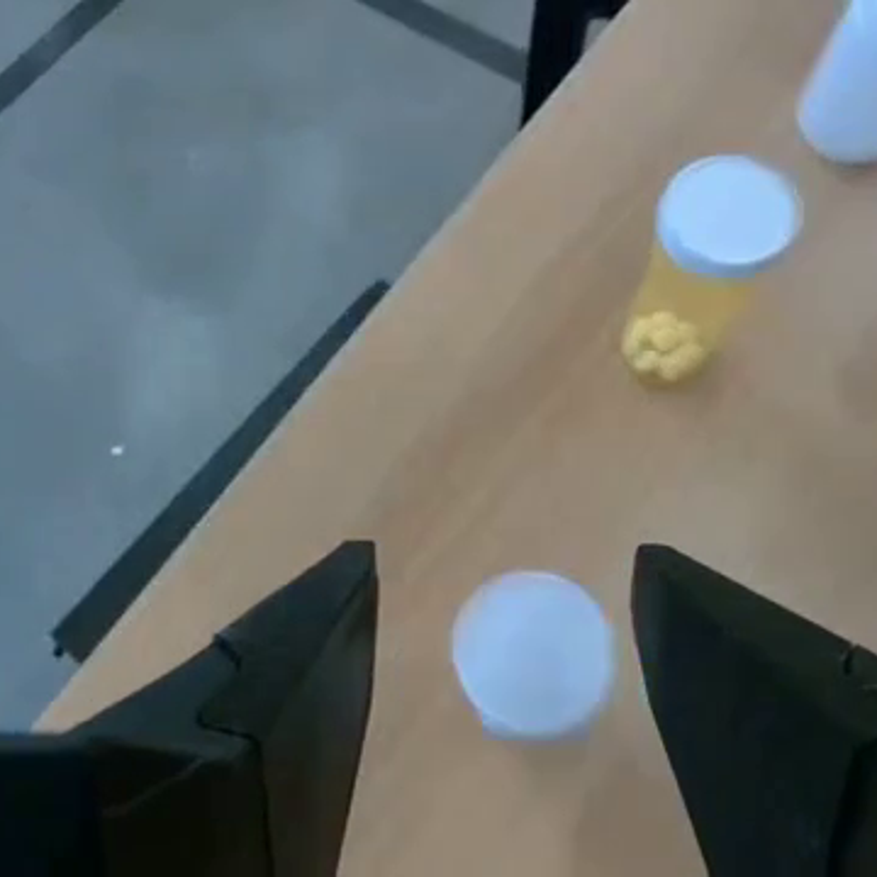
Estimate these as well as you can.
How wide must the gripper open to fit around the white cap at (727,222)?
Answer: Looks like 2.7 cm.
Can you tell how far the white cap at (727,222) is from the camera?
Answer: That's 15.6 cm.
